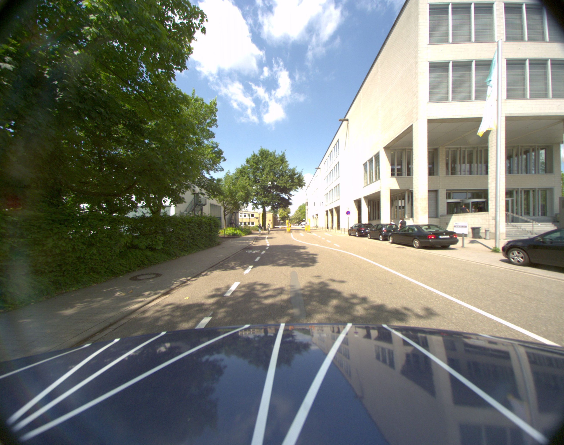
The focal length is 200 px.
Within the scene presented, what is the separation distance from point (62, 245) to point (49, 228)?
481mm

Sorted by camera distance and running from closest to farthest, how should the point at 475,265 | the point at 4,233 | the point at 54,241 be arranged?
1. the point at 4,233
2. the point at 54,241
3. the point at 475,265

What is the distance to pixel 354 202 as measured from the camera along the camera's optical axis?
29.2 m

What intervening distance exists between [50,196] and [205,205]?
2148 centimetres

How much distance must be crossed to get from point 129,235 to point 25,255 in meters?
2.77

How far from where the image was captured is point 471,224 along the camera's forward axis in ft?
53.7

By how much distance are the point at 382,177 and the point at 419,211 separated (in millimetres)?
6831

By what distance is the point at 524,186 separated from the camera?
19.5m

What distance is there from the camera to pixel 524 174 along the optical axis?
20.2 m

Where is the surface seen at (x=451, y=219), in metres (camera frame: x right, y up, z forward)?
(15.65, 0.48, 18.42)

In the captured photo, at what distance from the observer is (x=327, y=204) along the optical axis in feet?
163

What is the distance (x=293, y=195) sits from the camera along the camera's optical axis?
44.2m

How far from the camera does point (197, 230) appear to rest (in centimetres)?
1133

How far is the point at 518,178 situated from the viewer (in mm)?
19473

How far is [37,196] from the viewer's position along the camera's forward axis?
5695mm

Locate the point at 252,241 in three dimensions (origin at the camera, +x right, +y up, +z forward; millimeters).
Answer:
(-2712, -1535, 17820)

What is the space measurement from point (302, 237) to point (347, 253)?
40.1 ft

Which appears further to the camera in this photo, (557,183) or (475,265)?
(557,183)

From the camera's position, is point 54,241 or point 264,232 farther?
point 264,232

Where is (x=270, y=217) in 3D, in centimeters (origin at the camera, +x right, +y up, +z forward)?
(-405, 223, 6314)

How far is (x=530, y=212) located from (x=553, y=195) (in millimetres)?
2375

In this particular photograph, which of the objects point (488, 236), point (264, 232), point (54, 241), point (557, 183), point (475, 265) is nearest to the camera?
point (54, 241)

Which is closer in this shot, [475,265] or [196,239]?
[475,265]
